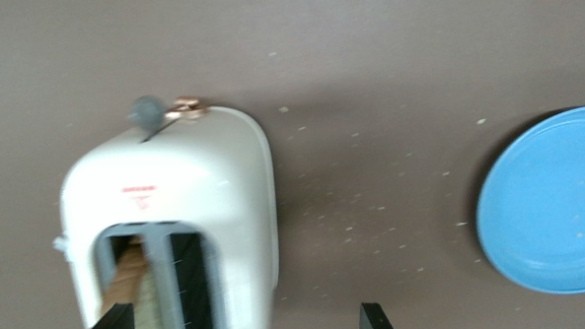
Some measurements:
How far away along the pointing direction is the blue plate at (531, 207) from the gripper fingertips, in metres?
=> About 0.231 metres.
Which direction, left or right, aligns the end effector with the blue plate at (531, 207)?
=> Right.
